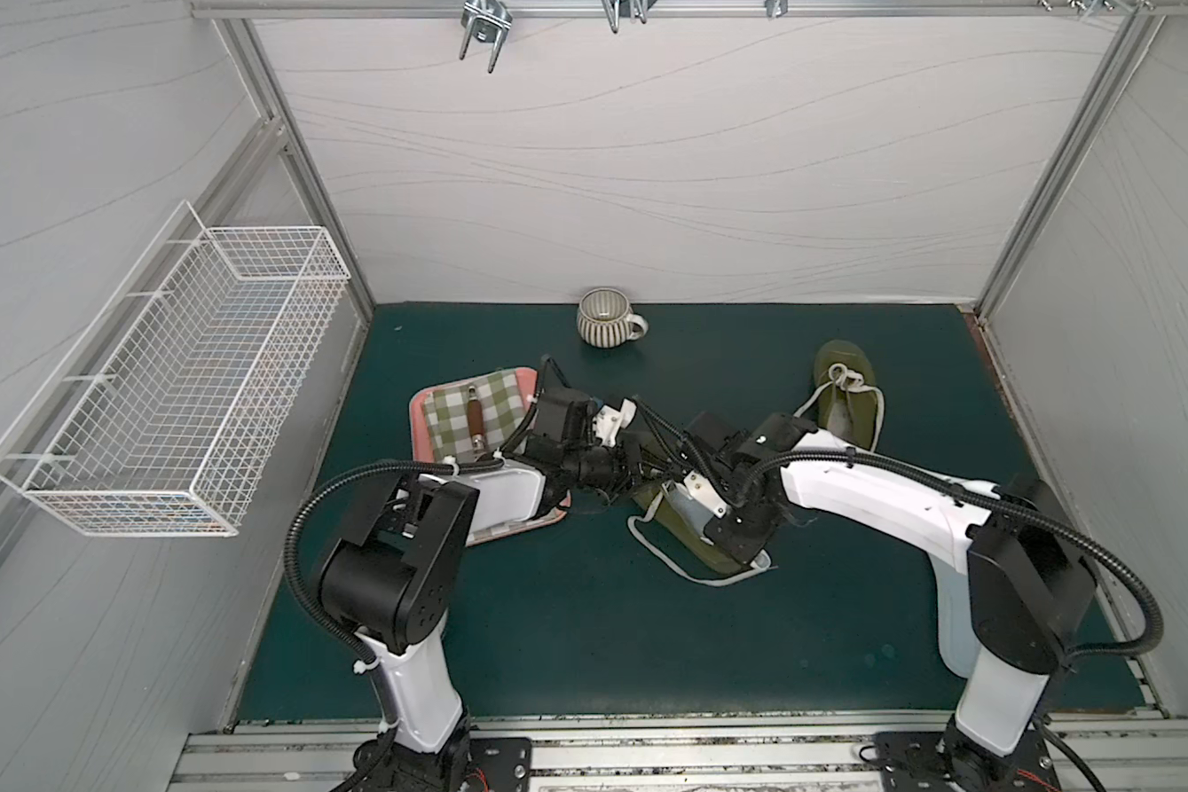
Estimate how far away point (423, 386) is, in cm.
109.1
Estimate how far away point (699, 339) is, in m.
1.153
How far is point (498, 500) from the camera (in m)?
0.623
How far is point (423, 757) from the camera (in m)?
0.630
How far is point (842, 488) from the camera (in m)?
0.566
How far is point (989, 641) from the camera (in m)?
0.507
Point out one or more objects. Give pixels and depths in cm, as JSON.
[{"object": "aluminium base rail", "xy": [584, 769], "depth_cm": 76.5}, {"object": "brown handled spatula", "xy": [474, 411], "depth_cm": 106.2}, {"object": "ribbed ceramic mug", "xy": [605, 317], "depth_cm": 113.4}, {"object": "white wire basket", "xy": [234, 321], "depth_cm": 77.5}]
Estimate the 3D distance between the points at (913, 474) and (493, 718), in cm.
61.1
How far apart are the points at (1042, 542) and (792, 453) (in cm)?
21.1
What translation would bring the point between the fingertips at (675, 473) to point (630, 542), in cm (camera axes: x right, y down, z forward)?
-6.4, 10.4, 2.7
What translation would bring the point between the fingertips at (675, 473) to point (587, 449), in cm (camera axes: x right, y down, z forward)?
-11.6, -4.2, -6.8
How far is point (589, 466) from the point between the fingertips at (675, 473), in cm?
14.1
